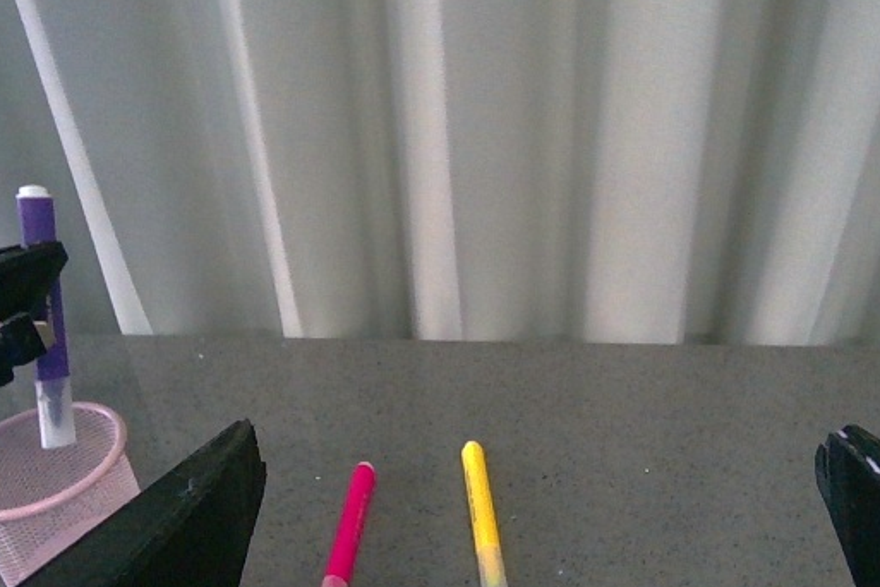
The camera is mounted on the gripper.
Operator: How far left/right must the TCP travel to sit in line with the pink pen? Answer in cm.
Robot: I'd say 9.3 centimeters to the left.
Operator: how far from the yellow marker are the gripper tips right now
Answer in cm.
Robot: approx 36.4 centimeters
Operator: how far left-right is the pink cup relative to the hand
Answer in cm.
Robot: That's 23.0 centimeters to the left.
